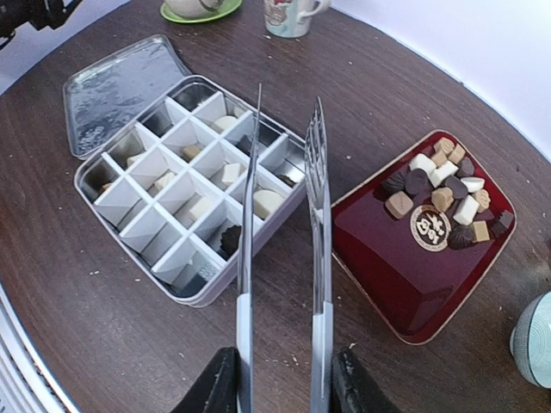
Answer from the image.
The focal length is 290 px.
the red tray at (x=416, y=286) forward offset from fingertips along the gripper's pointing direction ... 6.1 inches
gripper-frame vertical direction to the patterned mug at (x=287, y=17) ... up
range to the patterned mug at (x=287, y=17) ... 15.1 inches
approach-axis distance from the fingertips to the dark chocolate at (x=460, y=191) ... 8.7 inches
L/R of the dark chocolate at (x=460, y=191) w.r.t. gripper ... right
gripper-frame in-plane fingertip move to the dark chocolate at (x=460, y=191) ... right by 8.3 inches, then down by 0.8 inches
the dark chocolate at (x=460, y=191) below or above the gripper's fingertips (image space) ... above
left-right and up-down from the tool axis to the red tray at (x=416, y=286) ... right by 5.5 inches, then down by 4.0 inches
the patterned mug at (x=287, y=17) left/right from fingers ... right by 0.4 inches
